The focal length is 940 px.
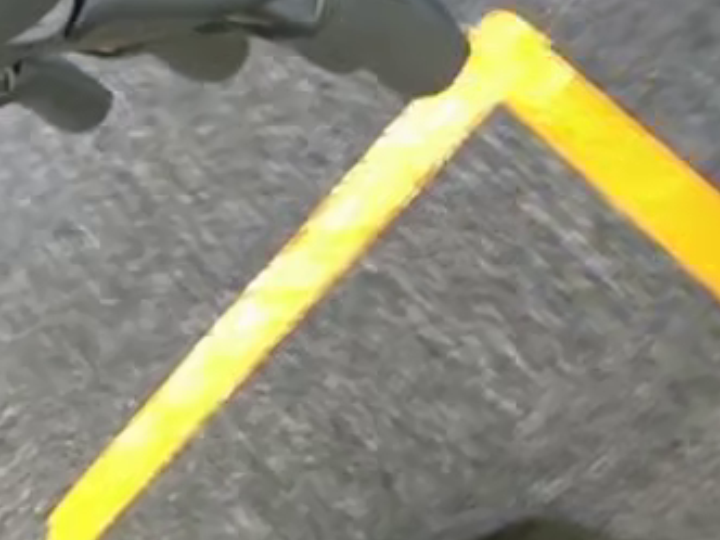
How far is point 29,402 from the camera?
732 millimetres

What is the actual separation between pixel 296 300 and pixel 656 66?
0.274m

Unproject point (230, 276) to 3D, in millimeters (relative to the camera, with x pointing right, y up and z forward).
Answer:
(-98, -5, 691)

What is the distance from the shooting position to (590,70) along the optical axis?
63.3 centimetres

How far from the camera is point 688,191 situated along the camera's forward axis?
607mm

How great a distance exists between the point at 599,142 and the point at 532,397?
166mm

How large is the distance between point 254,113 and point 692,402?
1.159 ft

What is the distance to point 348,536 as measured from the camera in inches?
25.26

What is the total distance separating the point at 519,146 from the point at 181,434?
0.314m

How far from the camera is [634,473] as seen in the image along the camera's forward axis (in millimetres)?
595

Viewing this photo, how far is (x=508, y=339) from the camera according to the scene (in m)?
0.627

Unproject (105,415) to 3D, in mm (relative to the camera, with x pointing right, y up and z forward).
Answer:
(-201, -114, 710)

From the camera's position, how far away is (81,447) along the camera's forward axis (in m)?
0.713

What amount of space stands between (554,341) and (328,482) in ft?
0.583

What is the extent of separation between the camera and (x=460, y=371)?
2.077ft

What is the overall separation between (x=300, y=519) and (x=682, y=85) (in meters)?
0.372

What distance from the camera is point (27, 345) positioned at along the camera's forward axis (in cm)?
74.0

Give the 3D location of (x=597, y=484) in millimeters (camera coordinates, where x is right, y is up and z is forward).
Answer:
(141, -132, 601)
